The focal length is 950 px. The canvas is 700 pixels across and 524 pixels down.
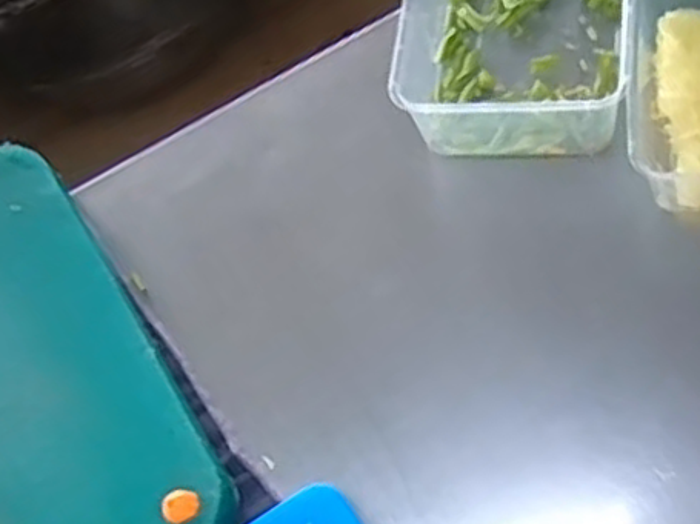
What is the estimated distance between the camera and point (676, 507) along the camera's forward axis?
18.98 inches

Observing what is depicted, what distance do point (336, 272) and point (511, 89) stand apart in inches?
6.95

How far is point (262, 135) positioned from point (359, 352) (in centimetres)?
18.4

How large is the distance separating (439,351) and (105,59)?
1.703 m

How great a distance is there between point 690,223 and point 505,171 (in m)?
0.127

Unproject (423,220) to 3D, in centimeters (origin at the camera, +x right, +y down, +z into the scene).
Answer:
(5.2, -2.7, 63.4)

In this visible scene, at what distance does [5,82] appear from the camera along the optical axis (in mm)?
2048

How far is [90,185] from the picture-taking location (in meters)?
0.726

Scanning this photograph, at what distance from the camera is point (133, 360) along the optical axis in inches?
23.43

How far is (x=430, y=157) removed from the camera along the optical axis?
0.652m

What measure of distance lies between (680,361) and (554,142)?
177 mm

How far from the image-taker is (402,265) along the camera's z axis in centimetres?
62.5

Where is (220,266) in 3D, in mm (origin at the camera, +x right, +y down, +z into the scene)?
(-80, 5, 656)

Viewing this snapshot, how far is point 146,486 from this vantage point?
21.24 inches

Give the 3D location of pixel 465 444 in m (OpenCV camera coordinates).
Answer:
(0.069, 0.108, 0.551)

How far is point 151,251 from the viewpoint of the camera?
0.675 m

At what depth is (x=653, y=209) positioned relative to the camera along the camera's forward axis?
585 millimetres

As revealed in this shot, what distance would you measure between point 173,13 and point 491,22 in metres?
1.567

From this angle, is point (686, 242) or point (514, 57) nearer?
point (686, 242)
